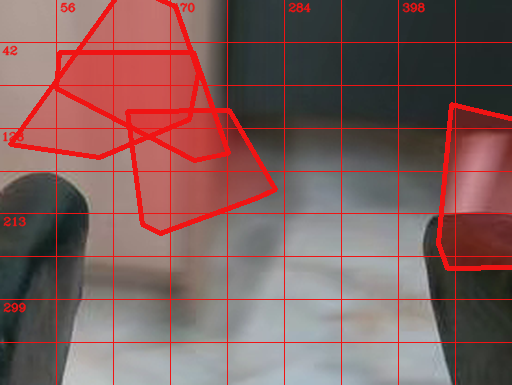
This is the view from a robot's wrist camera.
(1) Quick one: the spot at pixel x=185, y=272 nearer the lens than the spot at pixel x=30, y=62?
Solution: Nope
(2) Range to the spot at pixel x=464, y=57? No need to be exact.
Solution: 35 inches, roughly.
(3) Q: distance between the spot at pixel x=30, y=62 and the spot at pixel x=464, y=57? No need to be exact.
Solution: Roughly 19 inches in a straight line.
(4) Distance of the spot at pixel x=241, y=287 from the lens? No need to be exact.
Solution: It's about 39 inches away.
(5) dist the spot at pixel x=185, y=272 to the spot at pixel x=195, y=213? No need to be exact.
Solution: Best guess: 4 inches.
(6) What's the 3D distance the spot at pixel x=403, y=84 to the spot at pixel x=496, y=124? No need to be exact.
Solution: They're about 5 inches apart.
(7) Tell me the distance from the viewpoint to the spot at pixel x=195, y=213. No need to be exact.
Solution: I'd estimate 33 inches.
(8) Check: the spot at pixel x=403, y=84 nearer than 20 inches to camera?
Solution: Nope
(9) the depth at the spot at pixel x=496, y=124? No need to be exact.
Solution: 37 inches.
